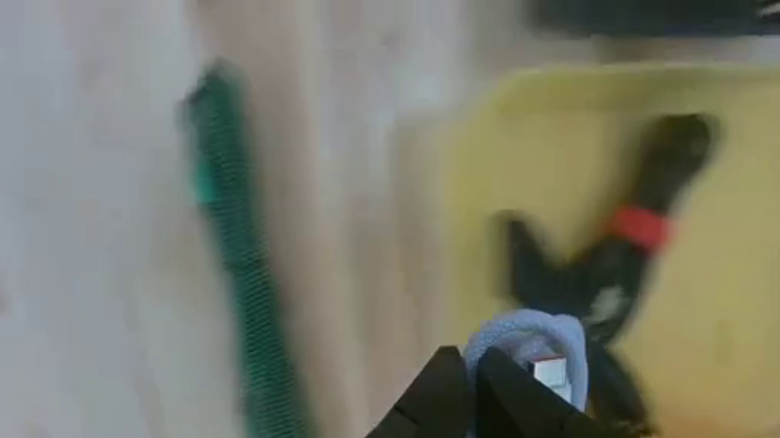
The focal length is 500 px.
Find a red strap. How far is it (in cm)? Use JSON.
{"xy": [639, 225], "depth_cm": 22.8}
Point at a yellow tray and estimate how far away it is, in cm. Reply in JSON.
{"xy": [759, 343], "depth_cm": 29.6}
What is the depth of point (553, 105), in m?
0.23
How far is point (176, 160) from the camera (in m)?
0.19
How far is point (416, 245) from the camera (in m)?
0.23
